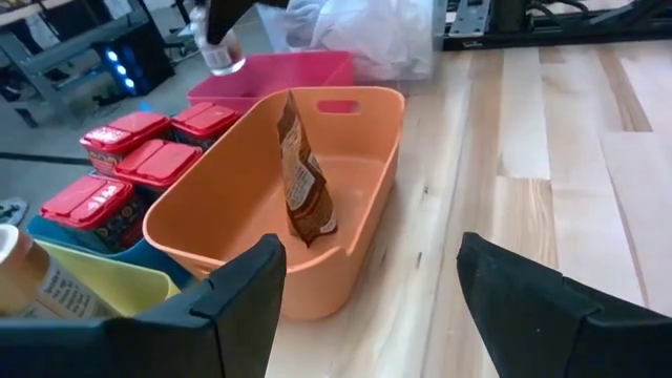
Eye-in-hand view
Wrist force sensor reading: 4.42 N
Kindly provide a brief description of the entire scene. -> An orange bin containing an upright brown packet rests on a light wooden work surface, with two black gripper fingers in the foreground. To the left are several containers with red lids and a bottle near a yellow bin. Behind the orange bin are a pink bin and a clear container holding whitish plastic material.
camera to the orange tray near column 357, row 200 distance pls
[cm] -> Around 33.8 cm.
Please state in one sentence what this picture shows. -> The picture shows an orange plastic bin holding a brown packet on a light wooden tabletop, viewed from behind the two black fingers of a gripper.
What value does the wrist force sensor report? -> 4.42 N
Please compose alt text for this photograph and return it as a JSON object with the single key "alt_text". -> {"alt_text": "A brown packet standing in an orange bin on a wooden tabletop, with red-lidded containers to the left and black gripper fingers in the foreground."}
